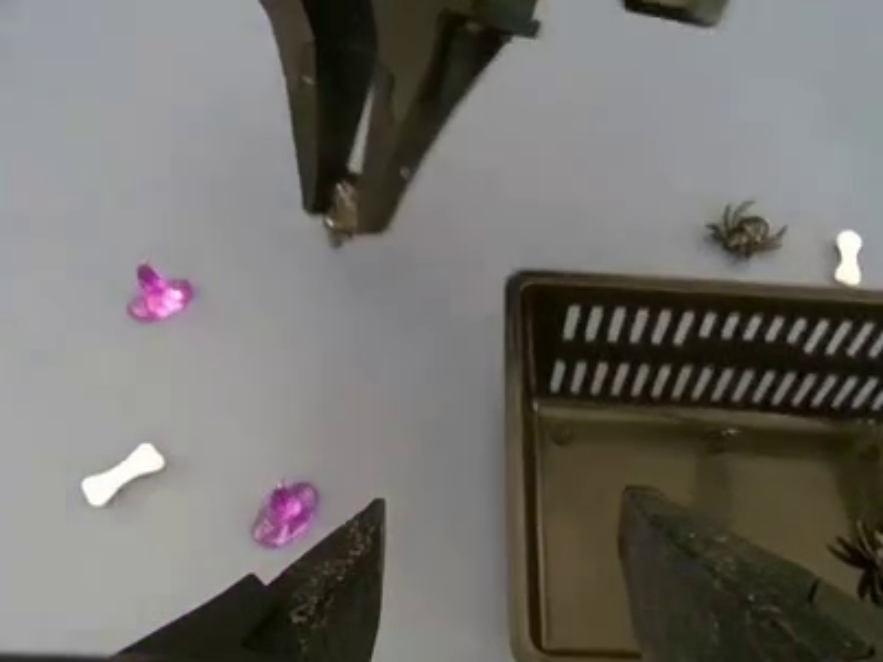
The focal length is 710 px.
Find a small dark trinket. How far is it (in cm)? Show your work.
Position in the image: (744, 237)
Endpoints: (724, 214), (769, 250)
Size in the image = sqrt((769 - 724)^2 + (250 - 214)^2) = 58 px
True size: about 2.4 cm
Depth = focal length * true size / size in the image = 710 * 2.4 / 58 = 29.4 cm
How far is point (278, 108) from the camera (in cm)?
32.3
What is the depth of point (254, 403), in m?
0.242
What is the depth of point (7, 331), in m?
0.254
